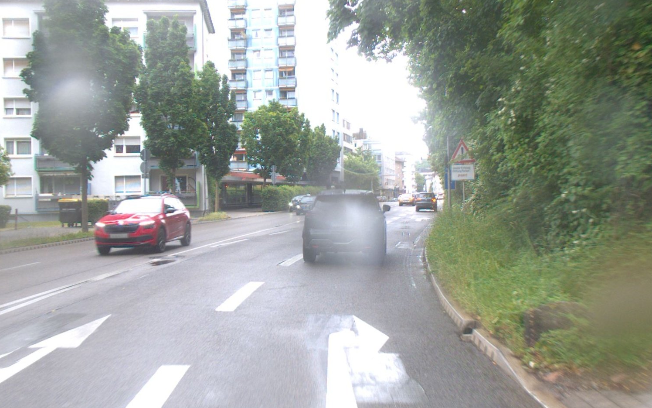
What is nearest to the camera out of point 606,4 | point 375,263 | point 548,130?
point 606,4

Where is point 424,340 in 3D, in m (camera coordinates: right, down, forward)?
(1.04, 1.37, 7.48)

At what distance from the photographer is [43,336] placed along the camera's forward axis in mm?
7595

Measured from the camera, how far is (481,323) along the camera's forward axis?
799 centimetres

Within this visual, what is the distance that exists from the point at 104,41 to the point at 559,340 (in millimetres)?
25200

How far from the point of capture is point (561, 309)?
6194mm

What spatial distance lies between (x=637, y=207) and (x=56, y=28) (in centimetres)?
2687

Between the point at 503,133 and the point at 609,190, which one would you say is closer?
the point at 609,190

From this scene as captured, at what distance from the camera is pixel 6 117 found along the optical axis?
50.5 metres

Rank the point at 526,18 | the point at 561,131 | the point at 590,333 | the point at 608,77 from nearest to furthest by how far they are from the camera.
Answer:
the point at 590,333 < the point at 608,77 < the point at 526,18 < the point at 561,131

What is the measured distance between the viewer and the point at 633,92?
725 centimetres

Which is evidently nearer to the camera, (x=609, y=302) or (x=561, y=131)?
(x=609, y=302)

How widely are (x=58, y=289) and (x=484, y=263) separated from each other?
673cm

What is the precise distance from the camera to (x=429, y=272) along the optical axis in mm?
13188

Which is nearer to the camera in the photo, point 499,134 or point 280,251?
point 499,134

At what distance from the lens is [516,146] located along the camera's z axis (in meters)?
10.1

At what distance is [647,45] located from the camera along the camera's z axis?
278 inches

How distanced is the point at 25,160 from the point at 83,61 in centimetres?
2683

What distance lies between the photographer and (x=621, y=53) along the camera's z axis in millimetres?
7361

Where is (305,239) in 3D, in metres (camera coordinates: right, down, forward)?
(-0.44, 0.71, 14.88)

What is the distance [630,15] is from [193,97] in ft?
122

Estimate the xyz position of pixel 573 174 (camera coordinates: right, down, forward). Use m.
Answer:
(3.22, -0.37, 9.23)

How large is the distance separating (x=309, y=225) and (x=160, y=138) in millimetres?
26136
